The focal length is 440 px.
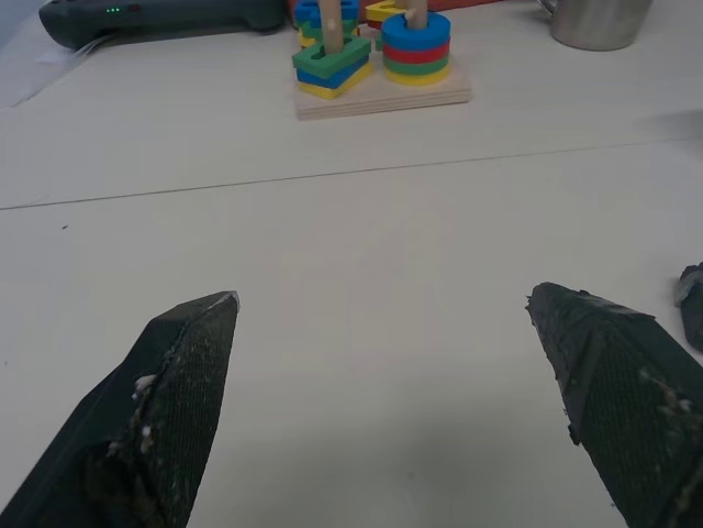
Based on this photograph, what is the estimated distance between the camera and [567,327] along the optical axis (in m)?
0.09

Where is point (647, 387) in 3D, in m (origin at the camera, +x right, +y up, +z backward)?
(0.043, -0.017, -0.064)

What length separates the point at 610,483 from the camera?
0.07 m

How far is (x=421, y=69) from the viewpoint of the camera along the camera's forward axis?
1.059ft

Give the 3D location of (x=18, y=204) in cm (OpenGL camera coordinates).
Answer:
(-23.1, 4.5, -29.2)

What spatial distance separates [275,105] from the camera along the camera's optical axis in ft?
1.17

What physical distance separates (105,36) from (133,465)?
0.51 m

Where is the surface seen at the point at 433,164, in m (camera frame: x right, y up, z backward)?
(0.052, 0.070, -0.291)

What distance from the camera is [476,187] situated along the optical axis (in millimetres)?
271

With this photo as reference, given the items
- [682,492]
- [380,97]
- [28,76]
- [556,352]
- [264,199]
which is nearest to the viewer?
[682,492]

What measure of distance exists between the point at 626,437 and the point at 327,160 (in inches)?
10.29

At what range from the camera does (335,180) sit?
285 millimetres

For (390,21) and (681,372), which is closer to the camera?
(681,372)

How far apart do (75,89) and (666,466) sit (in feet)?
1.66

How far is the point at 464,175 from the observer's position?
0.918 ft

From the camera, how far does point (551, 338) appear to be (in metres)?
0.09

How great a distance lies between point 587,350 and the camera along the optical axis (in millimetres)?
79

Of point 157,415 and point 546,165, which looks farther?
point 546,165

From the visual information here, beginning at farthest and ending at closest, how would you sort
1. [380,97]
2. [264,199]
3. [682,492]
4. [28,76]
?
[28,76] → [380,97] → [264,199] → [682,492]

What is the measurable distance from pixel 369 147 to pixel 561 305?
0.24 m

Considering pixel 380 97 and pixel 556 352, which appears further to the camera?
pixel 380 97

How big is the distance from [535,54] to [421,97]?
0.475ft

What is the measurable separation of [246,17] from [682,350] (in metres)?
0.47
